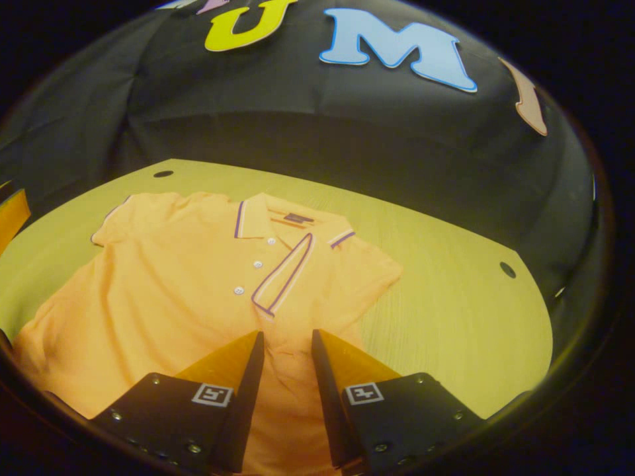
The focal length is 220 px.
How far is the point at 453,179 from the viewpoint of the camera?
1.263ft

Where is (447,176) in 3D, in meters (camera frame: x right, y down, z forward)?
(0.290, -0.152, 0.386)

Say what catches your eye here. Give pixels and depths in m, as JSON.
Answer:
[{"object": "table", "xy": [459, 311], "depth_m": 0.207}, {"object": "shirt", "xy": [174, 291], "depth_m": 0.155}]

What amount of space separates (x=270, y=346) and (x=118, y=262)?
19.4 cm

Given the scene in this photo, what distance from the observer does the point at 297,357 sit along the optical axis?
13.1 centimetres

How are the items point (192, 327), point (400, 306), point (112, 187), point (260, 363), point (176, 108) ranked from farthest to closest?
point (176, 108)
point (112, 187)
point (400, 306)
point (192, 327)
point (260, 363)

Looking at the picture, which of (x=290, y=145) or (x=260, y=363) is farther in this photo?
(x=290, y=145)

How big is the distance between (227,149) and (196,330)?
0.53 metres

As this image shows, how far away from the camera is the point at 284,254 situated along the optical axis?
8.98 inches

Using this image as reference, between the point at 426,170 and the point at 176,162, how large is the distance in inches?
27.29

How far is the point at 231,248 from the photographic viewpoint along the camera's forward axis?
22.4 cm

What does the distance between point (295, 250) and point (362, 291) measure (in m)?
0.09

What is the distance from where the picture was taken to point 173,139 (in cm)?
50.3

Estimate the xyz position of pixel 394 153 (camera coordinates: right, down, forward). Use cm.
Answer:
(16.8, -20.1, 39.6)

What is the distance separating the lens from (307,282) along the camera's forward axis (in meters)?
0.19

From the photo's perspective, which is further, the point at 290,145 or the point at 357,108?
the point at 290,145

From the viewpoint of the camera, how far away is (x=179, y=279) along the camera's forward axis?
168 millimetres

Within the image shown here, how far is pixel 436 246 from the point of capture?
32.9 centimetres
